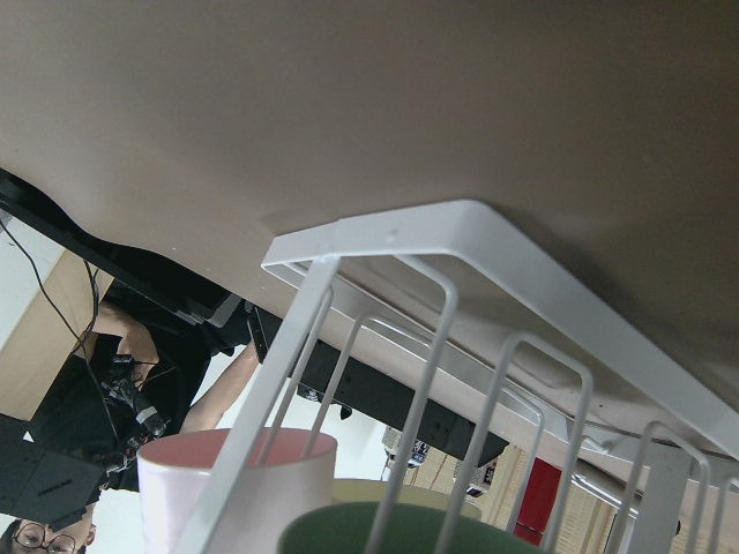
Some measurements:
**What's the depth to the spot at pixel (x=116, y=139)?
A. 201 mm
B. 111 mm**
A

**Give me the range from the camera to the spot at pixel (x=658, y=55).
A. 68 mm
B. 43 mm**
A

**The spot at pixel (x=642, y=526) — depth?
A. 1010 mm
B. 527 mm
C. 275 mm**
C

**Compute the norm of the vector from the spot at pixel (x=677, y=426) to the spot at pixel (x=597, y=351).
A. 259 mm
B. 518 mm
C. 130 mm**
C

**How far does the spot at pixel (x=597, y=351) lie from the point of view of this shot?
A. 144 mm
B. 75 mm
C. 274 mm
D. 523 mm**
A

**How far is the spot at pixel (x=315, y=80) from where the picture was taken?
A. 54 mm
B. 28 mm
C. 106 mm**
C

